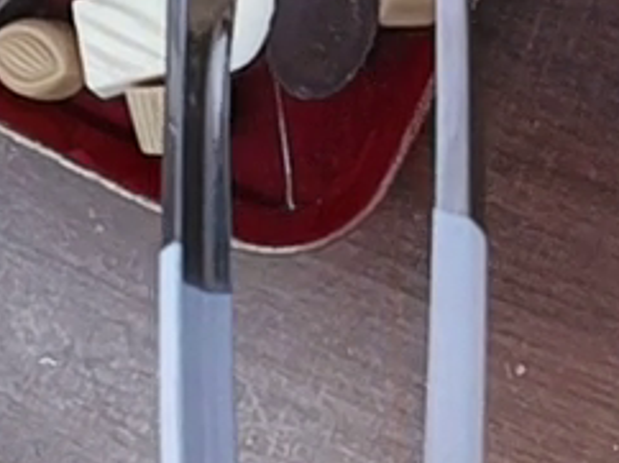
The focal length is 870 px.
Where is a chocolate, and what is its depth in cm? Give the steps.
Location: (326, 26)
Edges: (278, 13), (375, 36)
Span in pixels = √((375 − 278)² + (36 − 13)²) = 100 px
Actual span ≈ 2.3 cm
Distance from the camera = focal length × actual span / span in pixels = 870 × 2.3 / 100 = 20.0 cm
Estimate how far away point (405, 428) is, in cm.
22.1
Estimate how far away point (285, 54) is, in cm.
20.2
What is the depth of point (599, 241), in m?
0.219
